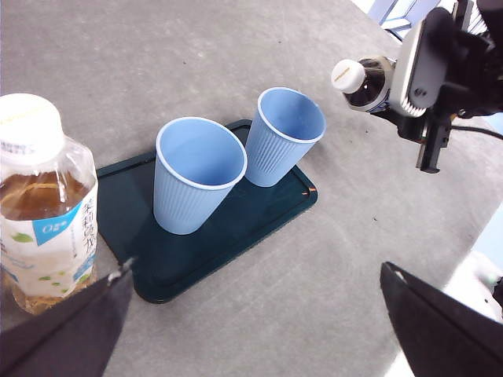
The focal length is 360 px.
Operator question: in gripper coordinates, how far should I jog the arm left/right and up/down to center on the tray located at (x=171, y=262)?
89 millimeters left; 128 millimeters down
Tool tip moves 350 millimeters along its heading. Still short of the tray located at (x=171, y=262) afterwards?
No
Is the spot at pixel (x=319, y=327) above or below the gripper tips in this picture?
Below
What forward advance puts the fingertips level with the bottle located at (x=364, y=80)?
237 millimeters
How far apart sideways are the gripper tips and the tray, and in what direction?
89 millimeters left
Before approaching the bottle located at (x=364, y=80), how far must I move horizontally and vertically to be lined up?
97 millimeters right; 50 millimeters up
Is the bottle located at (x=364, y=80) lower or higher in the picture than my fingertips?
Higher
